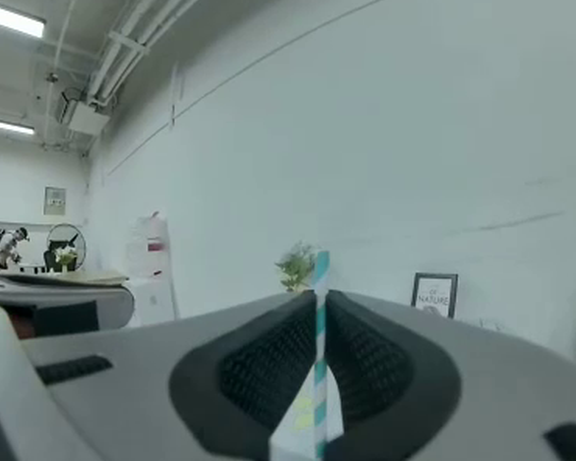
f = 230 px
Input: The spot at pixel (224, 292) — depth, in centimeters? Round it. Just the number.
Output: 147
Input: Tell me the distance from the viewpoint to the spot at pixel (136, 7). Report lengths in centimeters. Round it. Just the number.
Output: 121
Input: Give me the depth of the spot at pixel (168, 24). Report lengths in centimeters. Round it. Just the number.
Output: 137
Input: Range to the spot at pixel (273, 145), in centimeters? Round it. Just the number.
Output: 118
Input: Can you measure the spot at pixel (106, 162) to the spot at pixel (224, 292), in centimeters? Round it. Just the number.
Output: 376
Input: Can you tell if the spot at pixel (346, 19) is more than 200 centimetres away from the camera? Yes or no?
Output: No
